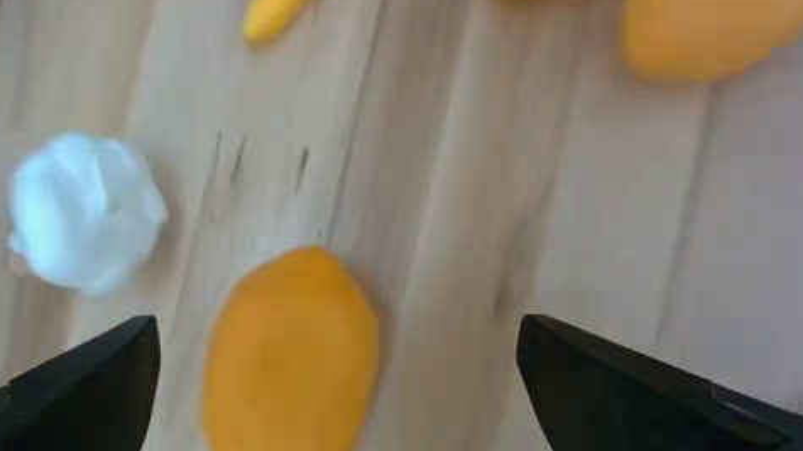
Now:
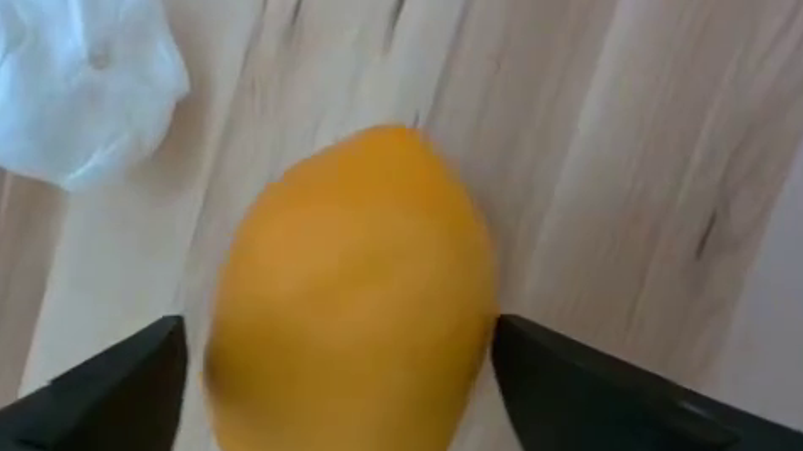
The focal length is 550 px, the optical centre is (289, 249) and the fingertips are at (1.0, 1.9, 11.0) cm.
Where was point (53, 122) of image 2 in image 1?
[85, 250]
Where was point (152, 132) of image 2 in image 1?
[145, 250]
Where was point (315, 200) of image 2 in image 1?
[258, 299]
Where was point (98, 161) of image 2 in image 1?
[113, 274]
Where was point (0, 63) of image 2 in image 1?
[53, 218]
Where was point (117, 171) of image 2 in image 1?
[124, 278]
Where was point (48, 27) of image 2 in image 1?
[81, 193]
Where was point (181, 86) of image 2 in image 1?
[163, 217]
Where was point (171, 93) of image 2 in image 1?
[156, 223]
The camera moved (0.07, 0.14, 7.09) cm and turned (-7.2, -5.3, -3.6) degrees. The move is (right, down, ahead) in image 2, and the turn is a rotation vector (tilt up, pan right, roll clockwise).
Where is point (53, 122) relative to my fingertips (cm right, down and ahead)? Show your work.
In image 1: (85, 250)
Lens distortion: small
With the camera's turn undone = (85, 250) rotated by (7.2, 5.3, 3.6) degrees = (142, 170)
Parallax in x = 142 − 53 = 89 px
Pixels from centre = 142 − 289 = -147 px
Depth = (focal length × move right − pixels from centre × move ahead) / parallax = (550 × 0.07 − (-147) × 7.09) / 89 = (38.5 − (-1042.23)) / 89 = 1080.73 / 89 = 12.1 cm
Right of the camera = (x − centre x) × depth / focal length = (53 − 289) × 12.1 / 550 = -5.2 cm
Down from the camera = (y − centre y) × depth / focal length = (122 − 249) × 12.1 / 550 = -2.8 cm
Offset = (right, down, depth) − fingertips = (-5.2, -2.8, 12.1) − (1.0, 1.9, 11.0) = (-6.2, -4.7, 1.1) cm
Would the fingertips close on that exact spot? no
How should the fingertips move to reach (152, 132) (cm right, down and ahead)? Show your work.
In image 1: (145, 250)
Lens distortion: small
With the camera's turn undone = (145, 250) rotated by (7.2, 5.3, 3.6) degrees = (200, 174)
Parallax in x = 200 − 152 = 48 px
Pixels from centre = 200 − 289 = -89 px
Depth = (focal length × move right − pixels from centre × move ahead) / parallax = (550 × 0.07 − (-89) × 7.09) / 48 = (38.5 − (-631.01)) / 48 = 669.51 / 48 = 13.9 cm
Right of the camera = (x − centre x) × depth / focal length = (152 − 289) × 13.9 / 550 = -3.5 cm
Down from the camera = (y − centre y) × depth / focal length = (132 − 249) × 13.9 / 550 = -3.0 cm
Offset = (right, down, depth) − fingertips = (-3.5, -3.0, 13.9) − (1.0, 1.9, 11.0) = (-4.5, -4.9, 2.9) cm
Would the fingertips close on that exact spot? no
